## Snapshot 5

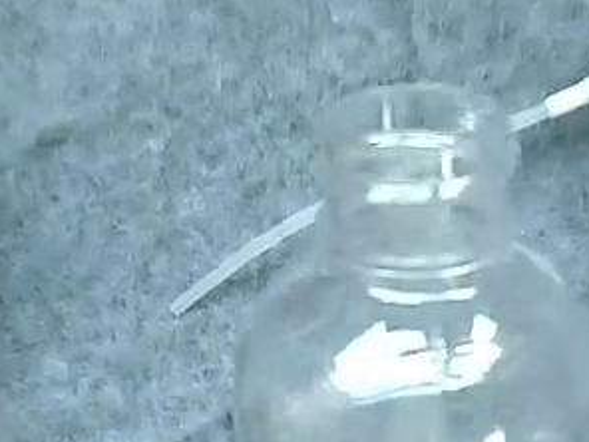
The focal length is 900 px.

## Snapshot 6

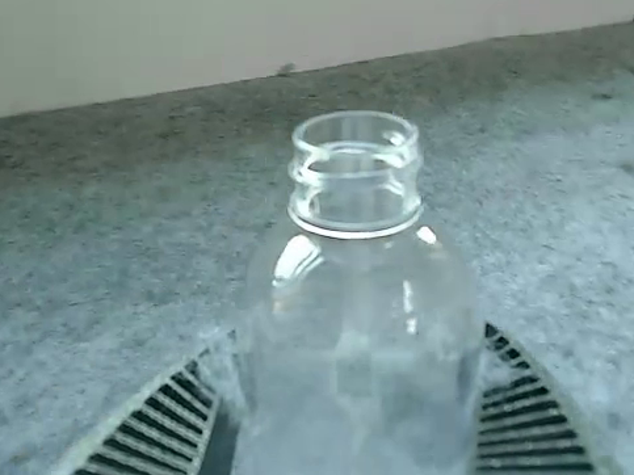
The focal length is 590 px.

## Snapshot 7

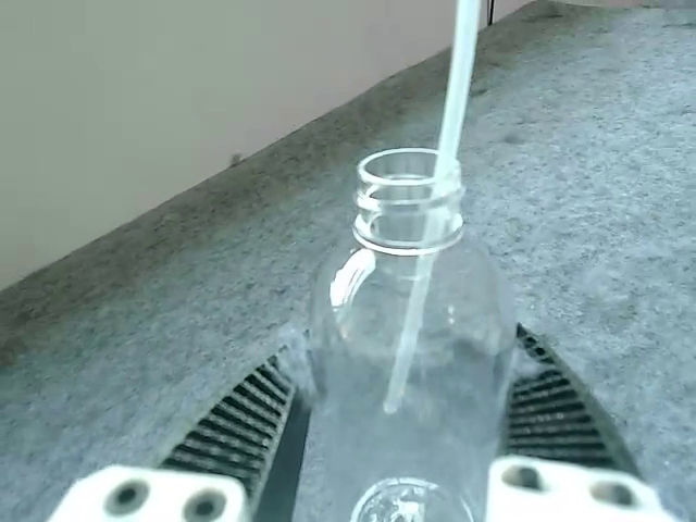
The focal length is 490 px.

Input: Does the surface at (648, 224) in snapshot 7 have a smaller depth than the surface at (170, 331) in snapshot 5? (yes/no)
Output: no
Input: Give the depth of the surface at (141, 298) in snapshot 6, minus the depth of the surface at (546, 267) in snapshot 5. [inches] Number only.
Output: 3.6
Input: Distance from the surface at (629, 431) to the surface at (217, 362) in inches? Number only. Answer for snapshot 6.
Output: 7.9
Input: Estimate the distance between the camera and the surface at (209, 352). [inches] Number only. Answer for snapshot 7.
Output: 11.7
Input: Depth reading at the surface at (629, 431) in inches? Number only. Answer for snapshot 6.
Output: 9.5
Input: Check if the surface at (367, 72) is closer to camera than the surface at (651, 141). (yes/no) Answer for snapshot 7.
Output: no
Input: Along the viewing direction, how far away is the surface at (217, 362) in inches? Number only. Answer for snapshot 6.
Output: 4.3
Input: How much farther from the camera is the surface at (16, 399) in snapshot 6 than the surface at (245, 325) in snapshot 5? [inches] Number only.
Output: 1.5
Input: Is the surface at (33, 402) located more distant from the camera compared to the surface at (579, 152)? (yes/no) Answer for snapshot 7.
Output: no
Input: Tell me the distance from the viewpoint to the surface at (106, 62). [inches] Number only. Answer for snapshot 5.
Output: 7.7
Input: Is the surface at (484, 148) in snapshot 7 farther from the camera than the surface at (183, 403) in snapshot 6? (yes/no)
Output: yes
